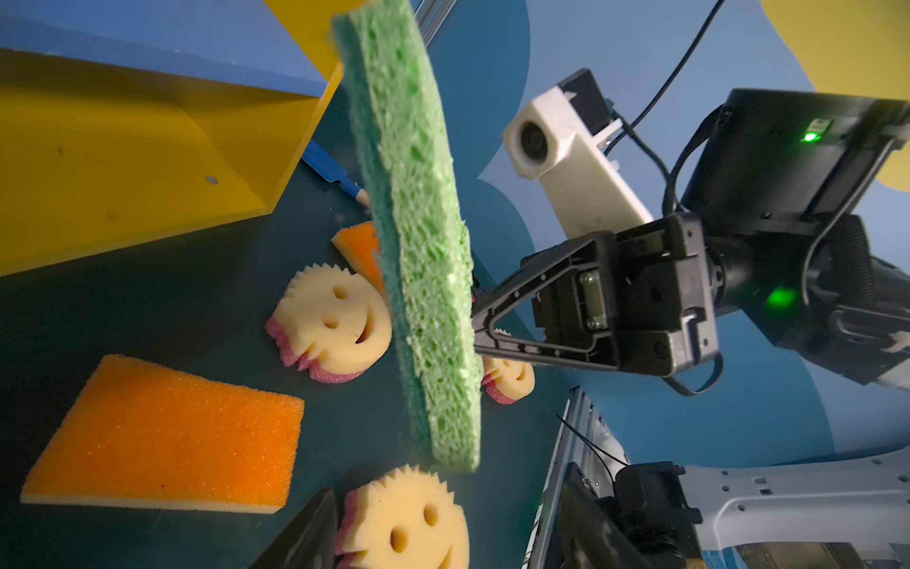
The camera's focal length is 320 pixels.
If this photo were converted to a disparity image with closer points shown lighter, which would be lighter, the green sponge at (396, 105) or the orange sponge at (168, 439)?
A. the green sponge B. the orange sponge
A.
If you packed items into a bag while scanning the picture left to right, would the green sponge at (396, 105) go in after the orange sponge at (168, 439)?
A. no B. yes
B.
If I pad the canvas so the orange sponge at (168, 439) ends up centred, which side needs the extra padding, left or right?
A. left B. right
A.
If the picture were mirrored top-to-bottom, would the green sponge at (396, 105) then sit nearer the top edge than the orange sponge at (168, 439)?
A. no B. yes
A.
